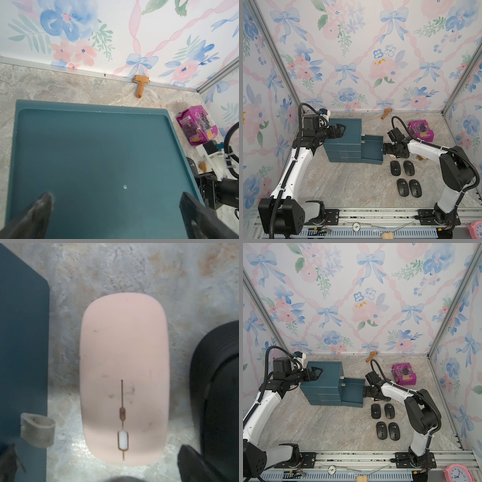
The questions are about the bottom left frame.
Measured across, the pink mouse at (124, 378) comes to 0.06 m.
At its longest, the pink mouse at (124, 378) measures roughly 0.11 m.
